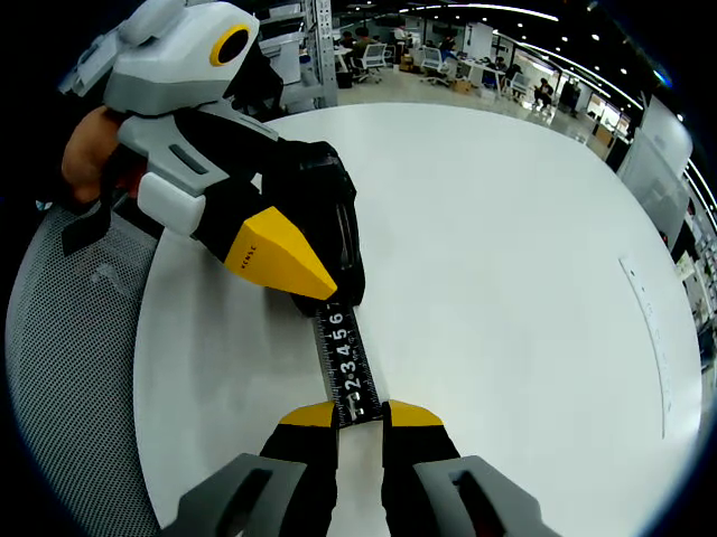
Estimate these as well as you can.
Question: hey which is further back, the spot located at (x=342, y=363) or the point at (x=366, y=188)
Answer: The point at (x=366, y=188) is the farther one.

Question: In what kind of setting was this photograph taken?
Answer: It was taken indoors, in a large open office or workshop space with desks and chairs.

Question: Going by depth from the camera, is the point at (x=439, y=311) the nearer one relative to the point at (x=362, y=394)? Reply YES or NO.
Answer: NO

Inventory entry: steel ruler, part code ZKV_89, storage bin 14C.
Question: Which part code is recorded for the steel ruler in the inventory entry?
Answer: ZKV_89

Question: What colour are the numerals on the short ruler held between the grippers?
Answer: White

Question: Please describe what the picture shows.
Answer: Two grippers with yellow-tipped fingers hold a short black ruler above a white table, with people, desks and chairs in the background.

